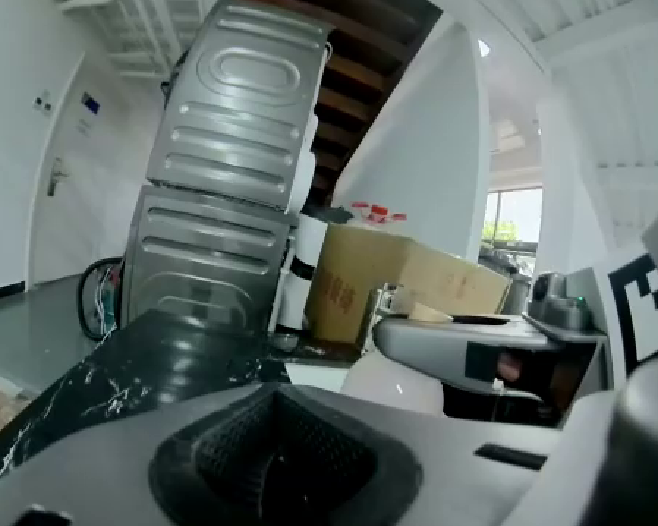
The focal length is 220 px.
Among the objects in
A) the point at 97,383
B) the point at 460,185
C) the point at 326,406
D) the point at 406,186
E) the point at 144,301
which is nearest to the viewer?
the point at 326,406

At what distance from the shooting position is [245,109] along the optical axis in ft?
1.98

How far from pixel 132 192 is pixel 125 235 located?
2.032 feet

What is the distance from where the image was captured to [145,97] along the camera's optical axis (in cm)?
184.2

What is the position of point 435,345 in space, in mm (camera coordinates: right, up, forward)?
(59, -43, 115)

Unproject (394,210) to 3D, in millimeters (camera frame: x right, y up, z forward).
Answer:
(448, 354, 1504)

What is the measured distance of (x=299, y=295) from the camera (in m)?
1.37

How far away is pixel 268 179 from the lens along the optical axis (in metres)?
0.66

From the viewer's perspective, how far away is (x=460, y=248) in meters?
1.00

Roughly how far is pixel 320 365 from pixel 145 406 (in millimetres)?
306

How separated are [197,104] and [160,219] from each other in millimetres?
388

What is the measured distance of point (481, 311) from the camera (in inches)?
27.55

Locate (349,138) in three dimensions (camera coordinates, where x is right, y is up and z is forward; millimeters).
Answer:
(215, 1115, 1900)

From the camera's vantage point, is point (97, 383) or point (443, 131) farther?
point (443, 131)

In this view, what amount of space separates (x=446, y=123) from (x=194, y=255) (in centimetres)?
147.6

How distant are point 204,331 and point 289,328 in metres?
1.06

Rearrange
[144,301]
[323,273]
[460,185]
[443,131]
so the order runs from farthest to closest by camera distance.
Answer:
[443,131] > [460,185] > [323,273] > [144,301]

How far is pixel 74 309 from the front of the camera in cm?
93.7

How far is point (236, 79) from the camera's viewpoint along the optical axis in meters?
0.58

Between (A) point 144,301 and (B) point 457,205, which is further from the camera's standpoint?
(B) point 457,205

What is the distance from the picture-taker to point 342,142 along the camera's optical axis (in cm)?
188.3

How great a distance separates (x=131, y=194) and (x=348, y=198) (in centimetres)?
285.2

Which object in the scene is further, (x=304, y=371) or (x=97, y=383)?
(x=304, y=371)
